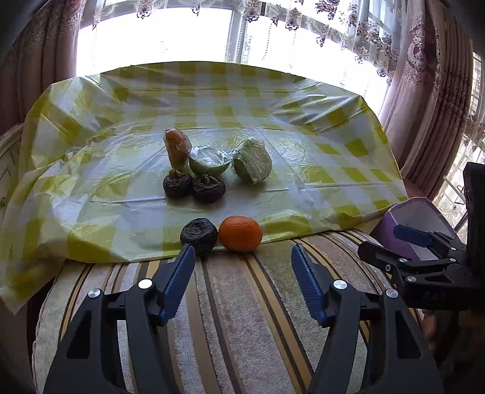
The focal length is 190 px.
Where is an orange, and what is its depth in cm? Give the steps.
Pixel: (239, 233)
Edge pixels: (219, 231), (262, 235)
Size in pixels = √((262 − 219)² + (235 − 231)²) = 43 px
Actual size ≈ 4.1 cm
Depth = focal length × actual size / size in pixels = 190 × 4.1 / 43 = 18.1 cm
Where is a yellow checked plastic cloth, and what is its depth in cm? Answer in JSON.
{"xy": [88, 198], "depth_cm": 19.4}
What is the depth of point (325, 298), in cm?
6.8
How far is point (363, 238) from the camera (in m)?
0.227
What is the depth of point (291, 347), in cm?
9.5
